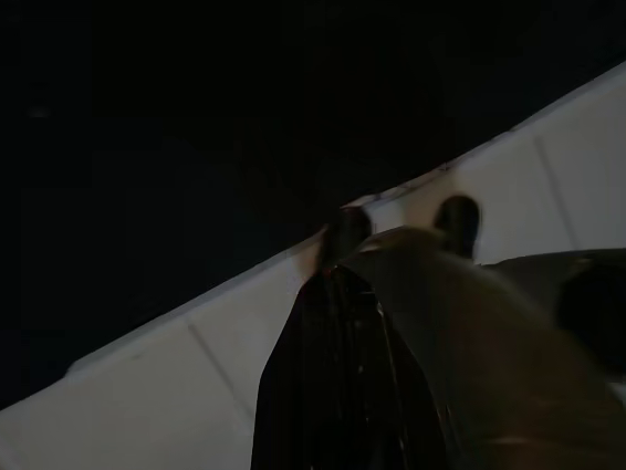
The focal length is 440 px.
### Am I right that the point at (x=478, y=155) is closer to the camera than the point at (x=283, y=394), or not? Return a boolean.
False

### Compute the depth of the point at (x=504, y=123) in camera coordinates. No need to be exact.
About 27 inches.

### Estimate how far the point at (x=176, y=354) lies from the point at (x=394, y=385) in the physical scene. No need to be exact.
Around 26 inches, point to point.

